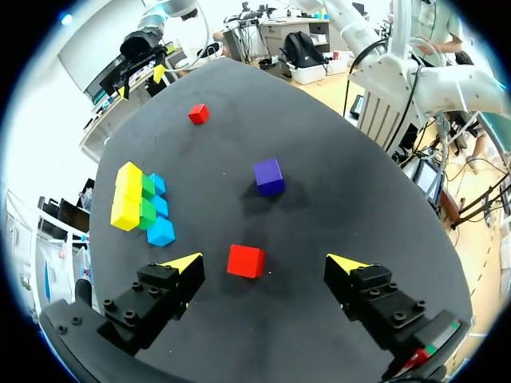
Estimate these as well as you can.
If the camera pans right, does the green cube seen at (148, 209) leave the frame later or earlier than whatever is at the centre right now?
earlier

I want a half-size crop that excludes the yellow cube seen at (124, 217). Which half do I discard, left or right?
left

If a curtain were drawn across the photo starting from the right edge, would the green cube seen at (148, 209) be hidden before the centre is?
no

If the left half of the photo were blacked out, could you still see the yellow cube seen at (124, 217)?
no

